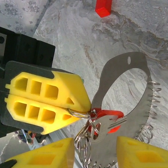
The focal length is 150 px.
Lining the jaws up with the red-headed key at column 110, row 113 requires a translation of 1.3 cm to the right and 0.1 cm up.
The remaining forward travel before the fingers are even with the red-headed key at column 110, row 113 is 3.3 cm.
